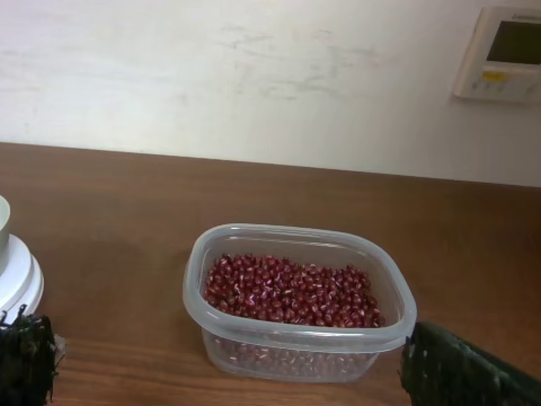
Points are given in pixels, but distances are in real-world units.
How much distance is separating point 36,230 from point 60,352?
0.18 meters

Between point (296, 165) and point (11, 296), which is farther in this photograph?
point (296, 165)

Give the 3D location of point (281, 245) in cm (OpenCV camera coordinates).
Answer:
(0.8, 3.7, 32.2)

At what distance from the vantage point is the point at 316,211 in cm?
51.3

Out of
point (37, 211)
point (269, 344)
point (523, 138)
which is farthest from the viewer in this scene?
point (523, 138)

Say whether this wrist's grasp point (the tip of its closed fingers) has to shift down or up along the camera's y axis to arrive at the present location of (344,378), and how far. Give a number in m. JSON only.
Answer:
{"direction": "down", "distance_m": 0.095}

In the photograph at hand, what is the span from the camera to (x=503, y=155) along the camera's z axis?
661 mm

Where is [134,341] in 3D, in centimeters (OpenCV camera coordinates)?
(-11.0, 11.2, 28.5)

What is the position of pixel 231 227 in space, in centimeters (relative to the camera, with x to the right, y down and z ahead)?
(-3.4, 2.1, 31.3)

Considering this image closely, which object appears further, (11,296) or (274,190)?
(274,190)

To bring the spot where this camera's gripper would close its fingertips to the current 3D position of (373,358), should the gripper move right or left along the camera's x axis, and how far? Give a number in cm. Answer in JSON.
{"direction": "right", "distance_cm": 8.0}

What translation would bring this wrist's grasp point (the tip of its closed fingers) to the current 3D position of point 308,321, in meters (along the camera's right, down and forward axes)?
(0.036, 0.051, 0.174)

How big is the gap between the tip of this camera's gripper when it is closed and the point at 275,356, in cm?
17.1

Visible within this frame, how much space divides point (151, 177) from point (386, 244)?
33.9 centimetres

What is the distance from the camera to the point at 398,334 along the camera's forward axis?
239mm

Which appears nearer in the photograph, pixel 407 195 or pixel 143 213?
pixel 143 213

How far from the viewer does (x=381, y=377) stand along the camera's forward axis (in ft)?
0.96

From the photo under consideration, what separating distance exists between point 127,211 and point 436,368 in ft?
1.40

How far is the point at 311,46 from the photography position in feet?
1.82

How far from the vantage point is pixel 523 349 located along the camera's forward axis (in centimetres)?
34.1

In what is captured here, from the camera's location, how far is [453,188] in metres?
0.64

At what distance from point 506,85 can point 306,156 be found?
0.32 metres

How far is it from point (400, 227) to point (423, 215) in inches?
2.22

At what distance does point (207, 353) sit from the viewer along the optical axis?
0.27m

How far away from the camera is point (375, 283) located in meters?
0.30

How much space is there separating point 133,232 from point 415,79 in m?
0.48

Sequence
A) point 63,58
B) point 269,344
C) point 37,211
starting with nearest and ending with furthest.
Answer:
point 269,344 < point 37,211 < point 63,58
